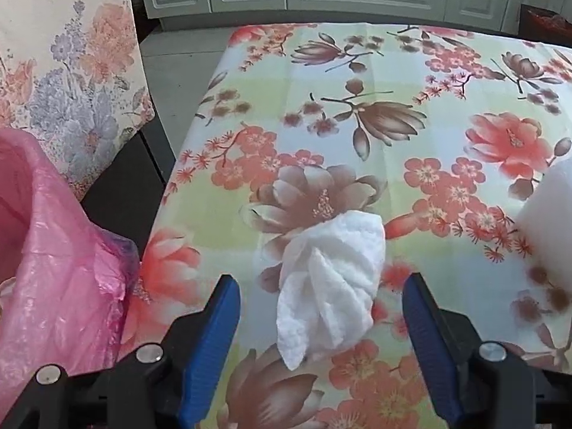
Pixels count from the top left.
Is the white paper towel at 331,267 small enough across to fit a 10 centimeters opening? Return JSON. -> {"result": true}
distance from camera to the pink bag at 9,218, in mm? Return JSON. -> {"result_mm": 230}
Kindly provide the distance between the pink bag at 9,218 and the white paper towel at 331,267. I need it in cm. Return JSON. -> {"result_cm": 28.5}
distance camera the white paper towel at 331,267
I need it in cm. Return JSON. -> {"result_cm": 15.4}
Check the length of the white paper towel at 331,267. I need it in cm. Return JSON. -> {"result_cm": 6.2}
